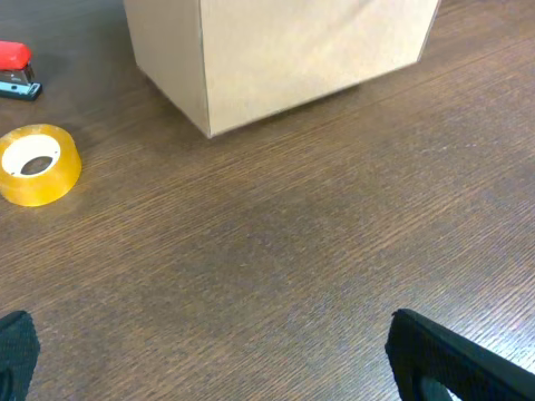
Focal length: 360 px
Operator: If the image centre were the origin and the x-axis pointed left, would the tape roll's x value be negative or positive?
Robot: Positive
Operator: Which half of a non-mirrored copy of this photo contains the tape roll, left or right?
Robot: Left
